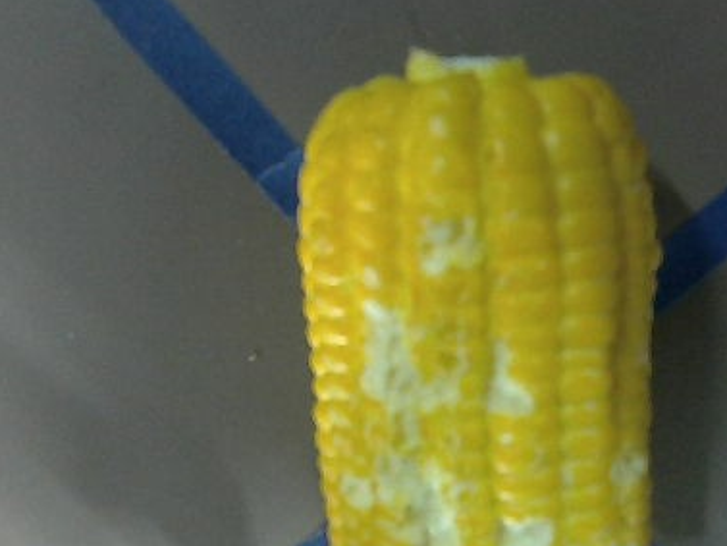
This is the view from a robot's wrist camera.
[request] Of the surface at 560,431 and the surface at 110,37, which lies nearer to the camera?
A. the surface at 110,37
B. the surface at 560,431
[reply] B
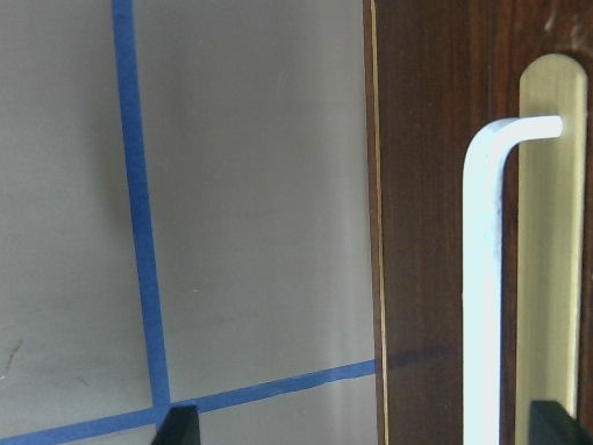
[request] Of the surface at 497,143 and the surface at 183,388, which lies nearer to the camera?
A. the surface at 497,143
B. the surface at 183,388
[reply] A
